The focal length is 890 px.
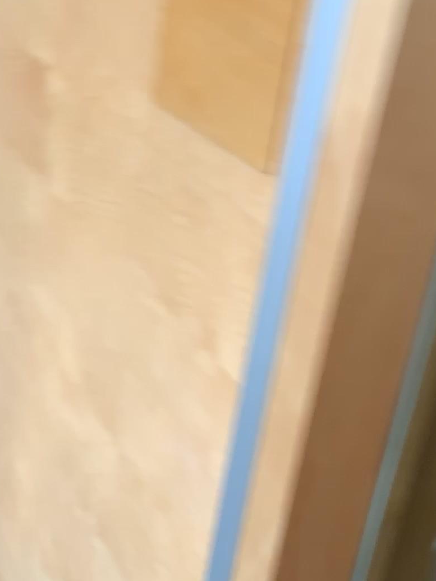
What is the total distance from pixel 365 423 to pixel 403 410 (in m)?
0.04

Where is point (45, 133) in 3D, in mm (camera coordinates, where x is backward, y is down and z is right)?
(-1128, -201, -221)

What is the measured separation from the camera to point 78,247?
1.06 m

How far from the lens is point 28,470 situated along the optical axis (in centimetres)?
130

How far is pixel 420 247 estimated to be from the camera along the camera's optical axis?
0.63m

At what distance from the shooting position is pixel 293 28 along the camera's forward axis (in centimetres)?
66

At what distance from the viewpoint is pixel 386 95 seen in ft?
1.91

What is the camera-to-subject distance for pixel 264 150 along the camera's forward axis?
0.70 metres

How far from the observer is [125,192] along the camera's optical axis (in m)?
0.94

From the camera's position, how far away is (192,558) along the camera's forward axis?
33.9 inches

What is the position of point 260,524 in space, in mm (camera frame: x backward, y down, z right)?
(-760, 197, 35)

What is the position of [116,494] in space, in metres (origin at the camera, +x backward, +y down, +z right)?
(-1.03, 0.23, -0.12)

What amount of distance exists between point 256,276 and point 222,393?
0.15 meters

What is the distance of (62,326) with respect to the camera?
1124mm

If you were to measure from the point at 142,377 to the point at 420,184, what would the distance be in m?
0.42
